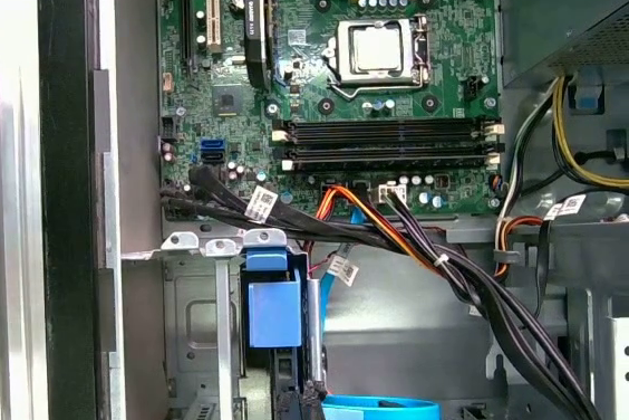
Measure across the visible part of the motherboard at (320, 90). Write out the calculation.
True size ≈ 24.3 cm
Edges: (161, 90), (497, 90)
Size in the image = 497 - 161 = 336 px
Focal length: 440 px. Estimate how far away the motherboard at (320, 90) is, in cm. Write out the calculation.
Distance from the camera = focal length × true size / size in the image = 440 × 24.3 / 336 = 31.8 cm
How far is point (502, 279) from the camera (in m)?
0.288
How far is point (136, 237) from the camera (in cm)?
25.4
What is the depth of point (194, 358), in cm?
33.0
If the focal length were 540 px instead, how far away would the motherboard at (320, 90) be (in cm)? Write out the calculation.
Distance from the camera = focal length × true size / size in the image = 540 × 24.3 / 336 = 39.1 cm
